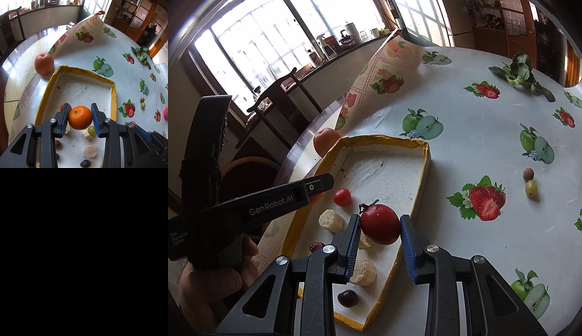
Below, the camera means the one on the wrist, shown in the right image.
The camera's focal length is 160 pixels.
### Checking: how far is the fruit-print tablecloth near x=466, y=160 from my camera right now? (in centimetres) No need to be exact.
24 cm

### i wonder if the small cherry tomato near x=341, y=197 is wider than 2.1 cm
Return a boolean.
true

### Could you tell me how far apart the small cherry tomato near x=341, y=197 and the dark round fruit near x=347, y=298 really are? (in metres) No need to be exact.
0.16 m

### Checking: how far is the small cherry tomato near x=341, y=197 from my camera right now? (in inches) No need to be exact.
10 in

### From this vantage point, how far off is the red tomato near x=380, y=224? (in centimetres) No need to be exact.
11 cm

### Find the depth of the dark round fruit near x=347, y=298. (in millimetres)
164 mm

